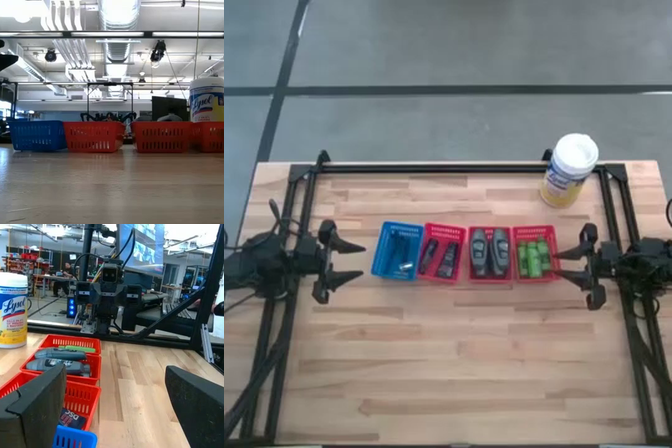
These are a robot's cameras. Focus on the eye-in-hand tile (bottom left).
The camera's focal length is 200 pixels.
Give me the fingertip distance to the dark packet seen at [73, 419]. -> 25.8 cm
